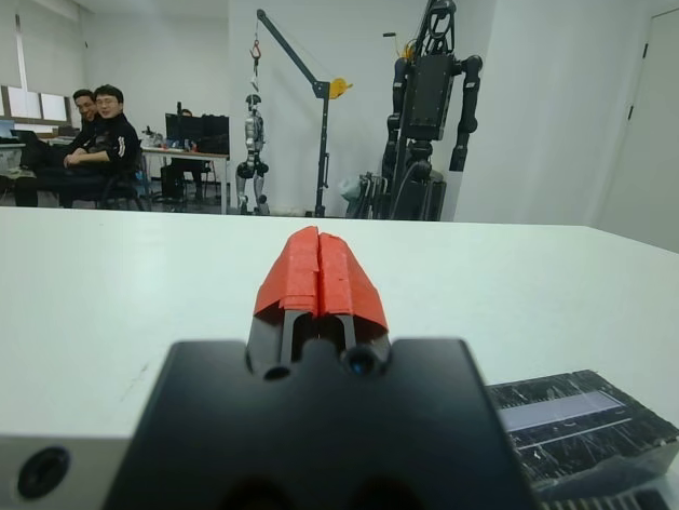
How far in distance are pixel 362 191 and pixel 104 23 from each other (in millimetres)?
3571

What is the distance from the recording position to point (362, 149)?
3.446 meters

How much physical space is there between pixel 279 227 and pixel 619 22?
11.163 ft

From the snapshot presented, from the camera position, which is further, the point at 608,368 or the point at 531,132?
the point at 531,132

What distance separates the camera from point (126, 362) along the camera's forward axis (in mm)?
192

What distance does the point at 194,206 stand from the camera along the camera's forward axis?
357.6cm

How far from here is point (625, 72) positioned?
2.631 m

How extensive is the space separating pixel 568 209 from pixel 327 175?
2.199 metres

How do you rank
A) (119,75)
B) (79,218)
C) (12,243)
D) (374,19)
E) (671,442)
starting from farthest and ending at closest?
(119,75) → (374,19) → (79,218) → (12,243) → (671,442)

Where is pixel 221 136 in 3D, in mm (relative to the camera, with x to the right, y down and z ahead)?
(-1332, -1337, 3655)

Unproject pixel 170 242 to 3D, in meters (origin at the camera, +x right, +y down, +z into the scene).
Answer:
(-0.235, -0.017, 0.438)

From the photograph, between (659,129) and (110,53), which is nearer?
(659,129)

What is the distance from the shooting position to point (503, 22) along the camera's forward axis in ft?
8.359

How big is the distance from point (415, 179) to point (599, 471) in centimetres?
210.4

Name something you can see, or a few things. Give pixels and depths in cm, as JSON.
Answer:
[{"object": "crane stand", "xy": [322, 91], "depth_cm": 310.2}]

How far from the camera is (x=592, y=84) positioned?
2658 millimetres

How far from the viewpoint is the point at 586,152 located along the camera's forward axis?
278.5 cm

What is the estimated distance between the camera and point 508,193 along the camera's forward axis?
9.444 ft
